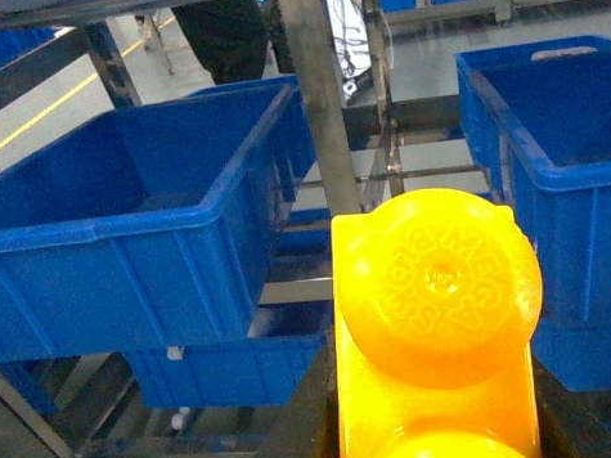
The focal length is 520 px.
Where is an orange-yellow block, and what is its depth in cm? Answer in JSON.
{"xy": [437, 286], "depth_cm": 6.7}
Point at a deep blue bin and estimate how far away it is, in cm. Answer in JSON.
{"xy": [129, 237], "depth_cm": 50.1}
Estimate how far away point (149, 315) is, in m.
0.554
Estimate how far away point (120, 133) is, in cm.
91.2
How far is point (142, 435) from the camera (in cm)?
111.0
